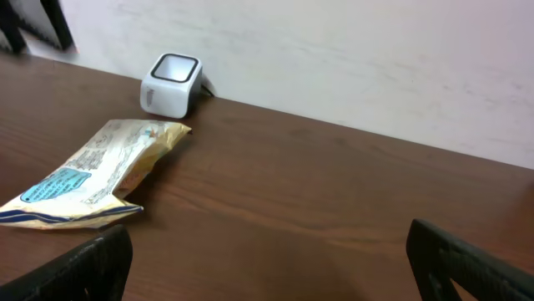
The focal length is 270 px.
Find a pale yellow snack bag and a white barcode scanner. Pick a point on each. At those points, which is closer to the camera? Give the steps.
Pale yellow snack bag: at (75, 200), depth: about 24.7 cm
White barcode scanner: at (171, 84), depth: about 48.1 cm
Compare the depths: 24.7 < 48.1
Closer to the camera: pale yellow snack bag
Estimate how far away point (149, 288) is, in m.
0.237
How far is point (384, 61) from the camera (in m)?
0.541
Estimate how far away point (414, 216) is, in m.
0.387
